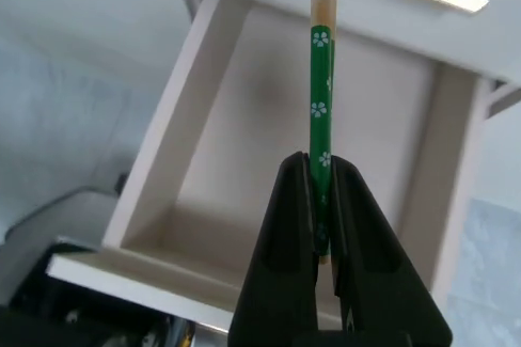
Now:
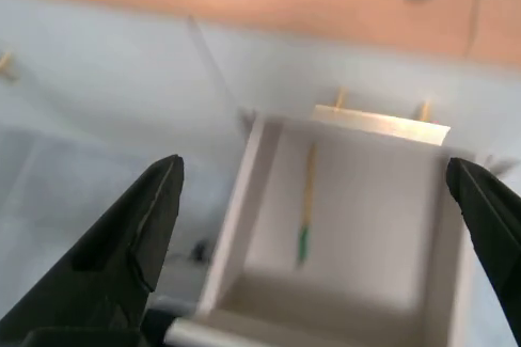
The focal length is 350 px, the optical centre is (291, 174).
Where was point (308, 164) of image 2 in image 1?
[269, 84]
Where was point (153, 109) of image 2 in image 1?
out of view
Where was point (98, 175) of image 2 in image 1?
[4, 88]
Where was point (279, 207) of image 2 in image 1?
[227, 133]
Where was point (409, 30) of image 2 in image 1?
out of view
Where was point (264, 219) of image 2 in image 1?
[207, 146]
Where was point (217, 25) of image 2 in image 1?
out of view
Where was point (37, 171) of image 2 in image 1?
out of view
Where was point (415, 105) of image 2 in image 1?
out of view
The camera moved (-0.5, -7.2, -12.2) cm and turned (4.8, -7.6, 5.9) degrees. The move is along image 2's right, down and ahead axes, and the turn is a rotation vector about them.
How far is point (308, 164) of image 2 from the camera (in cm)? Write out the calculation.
In image 1: (269, 84)
Lens distortion: small
With the camera's turn undone = (269, 84) rotated by (-4.8, 7.6, -5.9) degrees = (308, 115)
Parallax in y = 115 - 164 = -49 px
Pixels from centre = 115 - 174 = -59 px
Depth = (focal length × move down - pixels from centre × move ahead) / parallax = (350 × (-7.2) - (-59) × (-12.2)) / (-49) = (-2520 - 719.8) / (-49) = -3239.8 / (-49) = 66.1 cm
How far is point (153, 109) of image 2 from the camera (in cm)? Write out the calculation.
In image 1: out of view, so can't triangulate
Depth ≈ 51.9 cm
